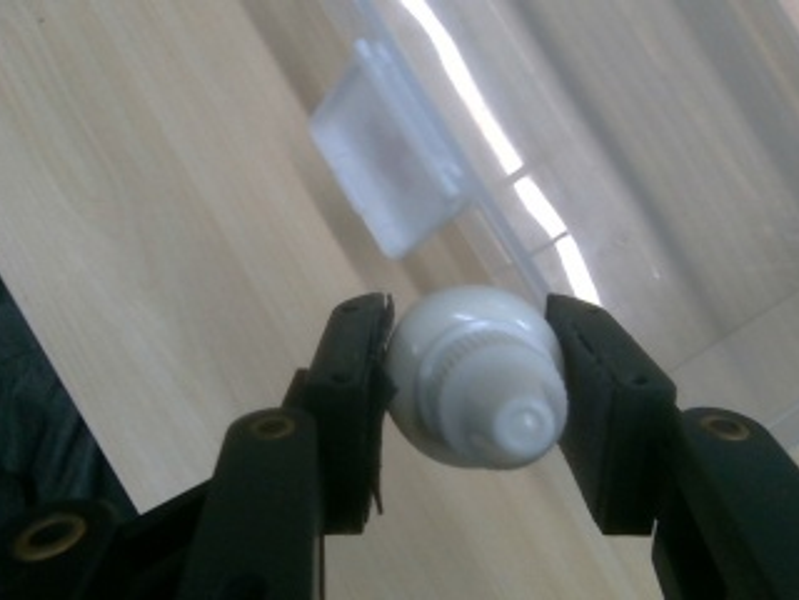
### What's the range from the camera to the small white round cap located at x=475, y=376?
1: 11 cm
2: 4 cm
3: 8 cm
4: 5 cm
3

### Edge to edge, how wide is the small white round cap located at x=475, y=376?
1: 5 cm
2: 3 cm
2

